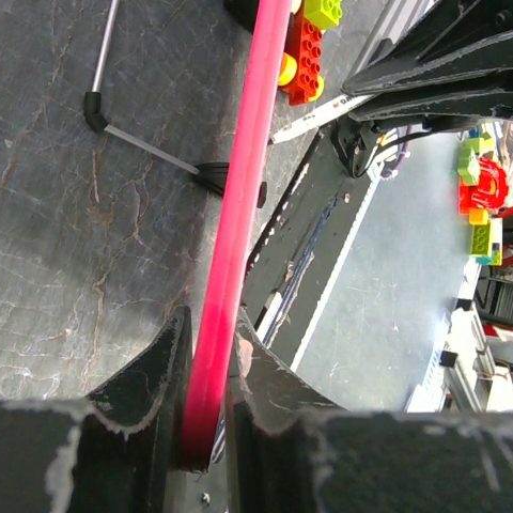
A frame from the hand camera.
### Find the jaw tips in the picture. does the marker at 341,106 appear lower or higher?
Higher

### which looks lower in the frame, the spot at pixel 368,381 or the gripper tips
The spot at pixel 368,381

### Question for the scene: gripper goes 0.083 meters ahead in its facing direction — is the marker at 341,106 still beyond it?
Yes

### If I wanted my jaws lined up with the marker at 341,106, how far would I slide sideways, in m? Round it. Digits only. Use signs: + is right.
0.08

